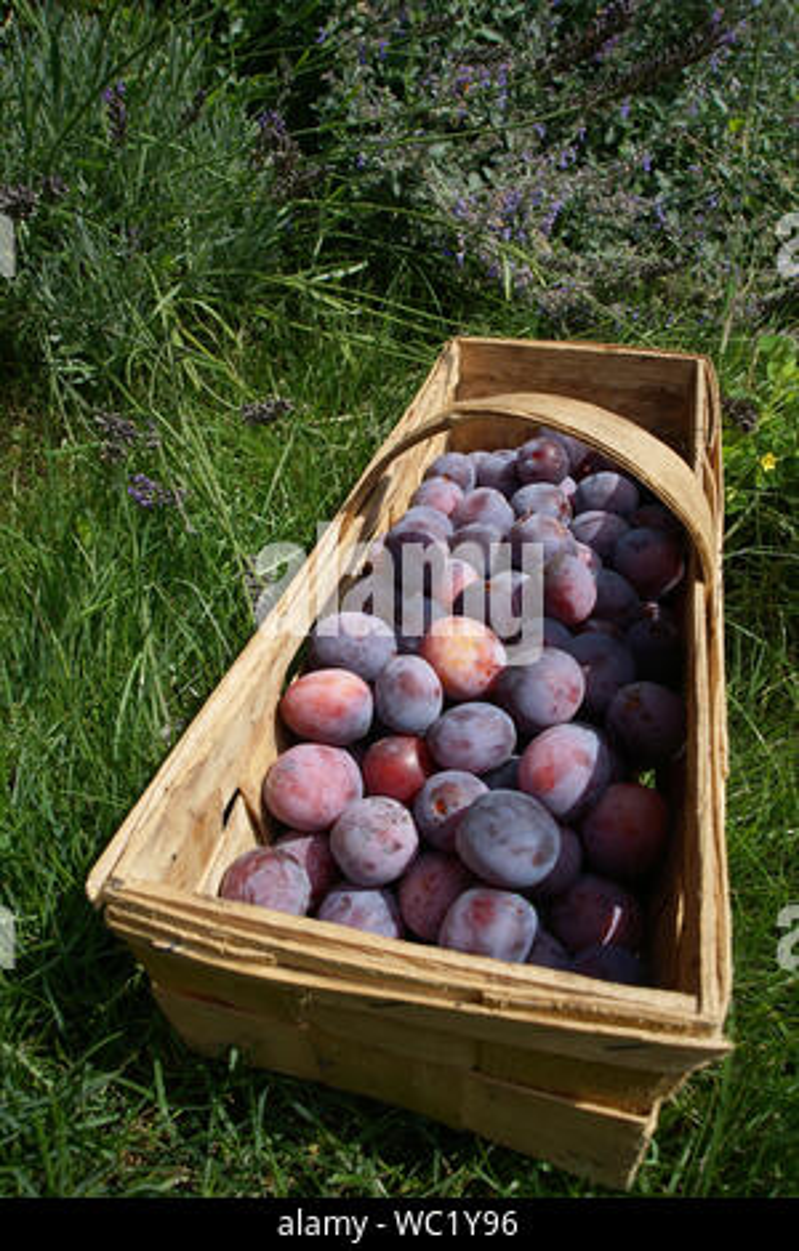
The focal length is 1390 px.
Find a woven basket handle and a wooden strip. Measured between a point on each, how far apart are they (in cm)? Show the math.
Woven basket handle: at (595, 435), depth ≈ 66.6 cm
Wooden strip: at (246, 685), depth ≈ 67.3 cm
Offset in the image plane ≈ 20.7 cm
Depth offset = 67.3 - 66.6 = 0.7 cm
Distance = √(offset in the image plane² + depth offset²) = √(20.7² + 0.7²) = 20.7 cm
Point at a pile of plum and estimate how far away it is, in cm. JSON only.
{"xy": [491, 733], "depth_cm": 67.0}
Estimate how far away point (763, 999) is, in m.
0.683
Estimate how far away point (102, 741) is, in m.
0.767
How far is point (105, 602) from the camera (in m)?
0.829
